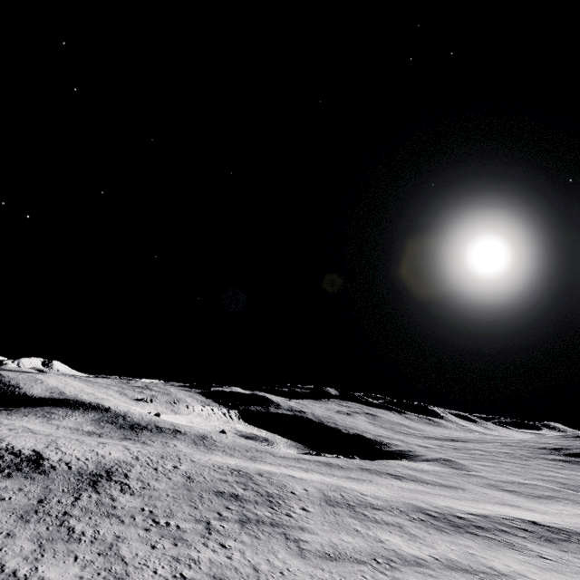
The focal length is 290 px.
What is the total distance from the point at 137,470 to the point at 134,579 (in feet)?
78.1

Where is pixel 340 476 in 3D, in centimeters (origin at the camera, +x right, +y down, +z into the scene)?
(1086, 4022, 6262)

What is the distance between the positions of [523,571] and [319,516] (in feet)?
57.0

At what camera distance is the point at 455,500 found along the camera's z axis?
4844 cm

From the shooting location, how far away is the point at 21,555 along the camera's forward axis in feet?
58.1

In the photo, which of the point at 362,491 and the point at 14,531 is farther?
the point at 362,491

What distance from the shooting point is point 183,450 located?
68.9 m

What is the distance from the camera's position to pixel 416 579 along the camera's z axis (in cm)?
1956

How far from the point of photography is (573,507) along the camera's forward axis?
196 feet

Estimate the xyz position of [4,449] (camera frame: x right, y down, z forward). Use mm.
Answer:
(-35401, 19805, 35906)

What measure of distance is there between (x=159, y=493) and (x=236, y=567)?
16.6 metres

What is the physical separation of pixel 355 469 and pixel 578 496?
57.2 metres

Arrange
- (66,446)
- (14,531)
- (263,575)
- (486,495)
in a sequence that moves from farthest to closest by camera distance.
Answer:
1. (486,495)
2. (66,446)
3. (14,531)
4. (263,575)

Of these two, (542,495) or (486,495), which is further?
(542,495)

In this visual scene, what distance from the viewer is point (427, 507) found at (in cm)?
3841

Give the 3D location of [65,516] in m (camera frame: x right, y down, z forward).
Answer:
(-18.19, 18.33, 23.52)

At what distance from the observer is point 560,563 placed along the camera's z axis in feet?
84.5

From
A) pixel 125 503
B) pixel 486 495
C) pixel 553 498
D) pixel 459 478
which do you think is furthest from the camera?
pixel 459 478

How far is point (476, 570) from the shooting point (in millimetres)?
22328

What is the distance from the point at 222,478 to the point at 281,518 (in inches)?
520

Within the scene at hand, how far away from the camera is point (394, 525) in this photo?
3088 centimetres

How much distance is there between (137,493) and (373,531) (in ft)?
80.0

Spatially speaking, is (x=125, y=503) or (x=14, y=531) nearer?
(x=14, y=531)
